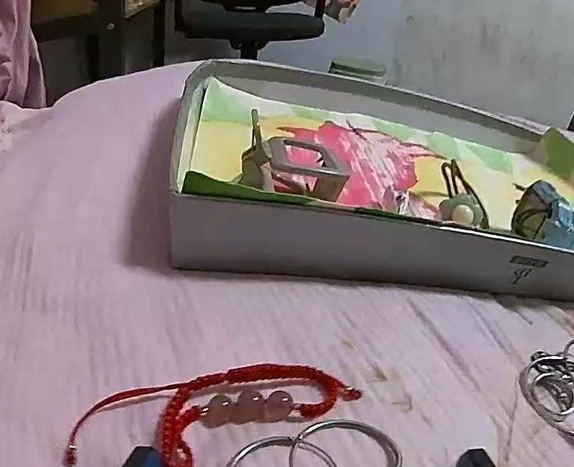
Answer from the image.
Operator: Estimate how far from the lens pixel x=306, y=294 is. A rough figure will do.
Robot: Approx. 18 cm
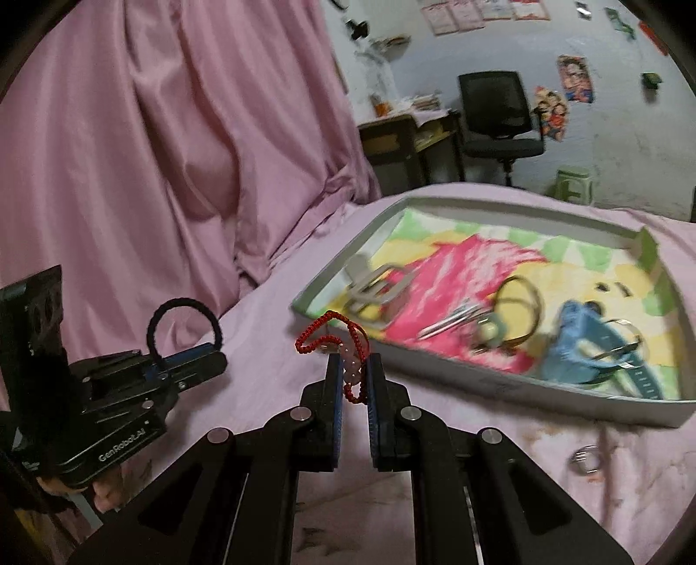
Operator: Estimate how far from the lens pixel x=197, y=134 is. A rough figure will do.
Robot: Approx. 41 cm
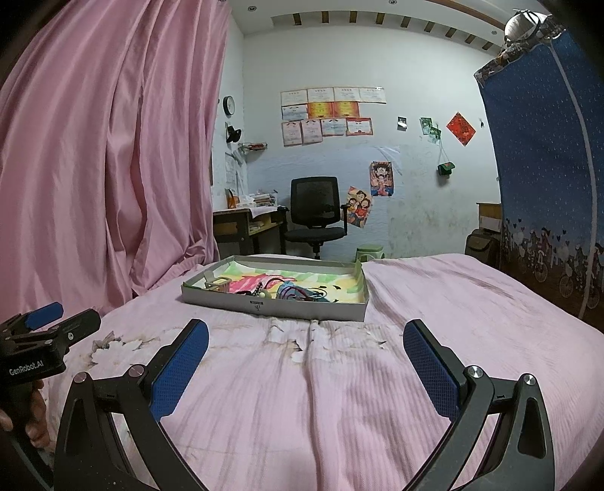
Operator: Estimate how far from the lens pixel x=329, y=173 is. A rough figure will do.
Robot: Approx. 224 cm
